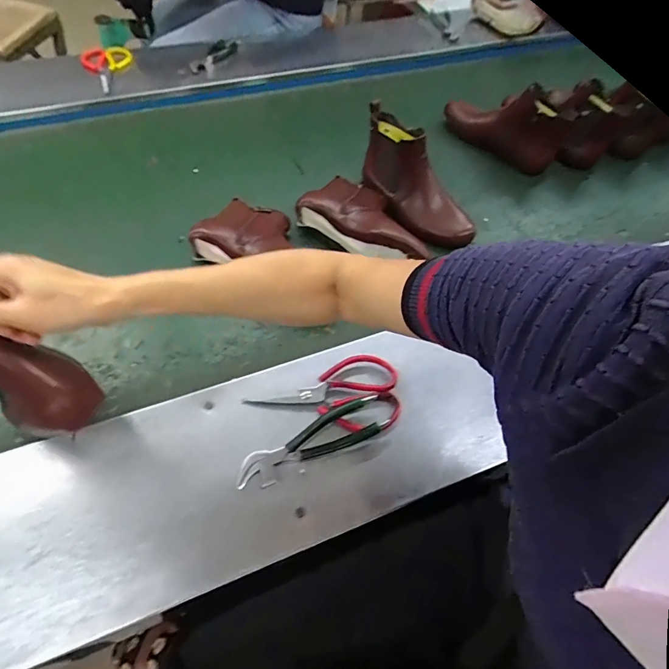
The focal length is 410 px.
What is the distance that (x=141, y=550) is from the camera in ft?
1.491

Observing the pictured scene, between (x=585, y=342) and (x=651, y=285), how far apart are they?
3.7 cm

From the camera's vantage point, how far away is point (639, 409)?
0.639 ft

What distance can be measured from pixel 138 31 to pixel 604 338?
1557mm

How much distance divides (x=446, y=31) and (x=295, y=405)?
3.625 ft

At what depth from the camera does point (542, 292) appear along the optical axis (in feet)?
0.726

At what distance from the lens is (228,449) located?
52.6cm

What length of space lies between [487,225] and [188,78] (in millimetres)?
852

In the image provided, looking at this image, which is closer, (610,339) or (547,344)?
(610,339)

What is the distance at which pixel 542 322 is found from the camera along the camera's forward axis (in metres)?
0.219

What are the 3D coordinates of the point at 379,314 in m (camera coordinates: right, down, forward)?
(0.041, -0.018, 0.371)

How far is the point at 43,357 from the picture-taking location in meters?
0.382

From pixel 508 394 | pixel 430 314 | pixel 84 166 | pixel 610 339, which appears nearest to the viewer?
pixel 610 339

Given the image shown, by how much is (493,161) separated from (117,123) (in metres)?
0.897

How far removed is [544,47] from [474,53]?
21.9cm

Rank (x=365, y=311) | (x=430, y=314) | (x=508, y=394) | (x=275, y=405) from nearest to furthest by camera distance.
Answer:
1. (x=508, y=394)
2. (x=430, y=314)
3. (x=365, y=311)
4. (x=275, y=405)

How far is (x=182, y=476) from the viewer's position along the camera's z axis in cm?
50.4

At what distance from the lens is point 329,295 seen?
0.399 m

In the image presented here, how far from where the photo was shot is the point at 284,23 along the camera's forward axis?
1.137 m

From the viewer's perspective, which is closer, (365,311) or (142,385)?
(365,311)

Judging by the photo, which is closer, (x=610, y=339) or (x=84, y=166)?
(x=610, y=339)

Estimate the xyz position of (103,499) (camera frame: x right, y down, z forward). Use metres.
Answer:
(-0.269, 0.192, 0.478)

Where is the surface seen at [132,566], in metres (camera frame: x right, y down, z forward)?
(-0.220, 0.252, 0.445)
